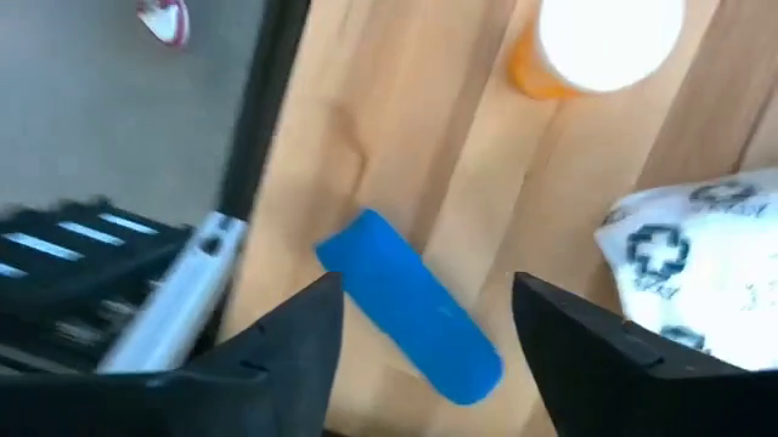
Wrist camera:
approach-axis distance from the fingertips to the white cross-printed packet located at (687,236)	4.6 cm.
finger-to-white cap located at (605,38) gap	9.6 cm.
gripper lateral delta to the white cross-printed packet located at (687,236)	10.4 cm to the right.
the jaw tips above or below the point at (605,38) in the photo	Below.
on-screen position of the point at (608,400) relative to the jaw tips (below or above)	Below.
